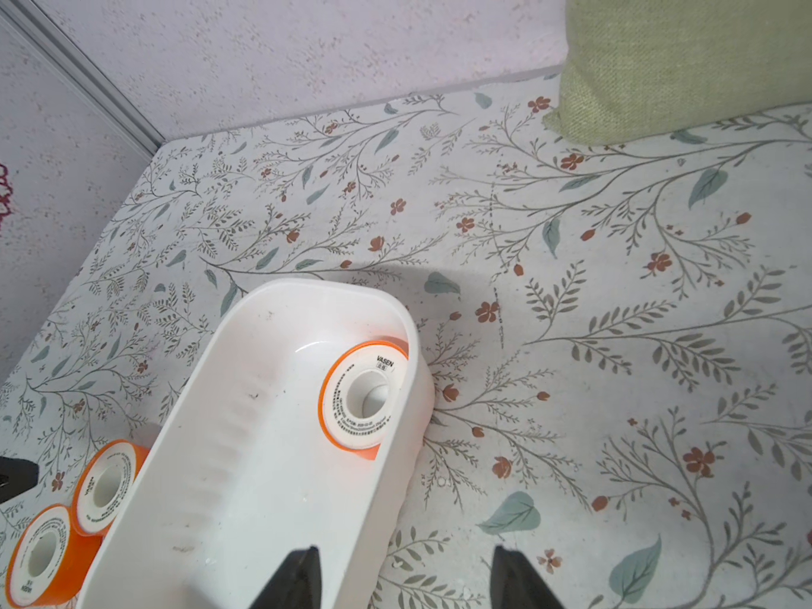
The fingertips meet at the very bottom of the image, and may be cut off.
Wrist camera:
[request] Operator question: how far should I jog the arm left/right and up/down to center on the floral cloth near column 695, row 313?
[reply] right 16.8cm and up 0.2cm
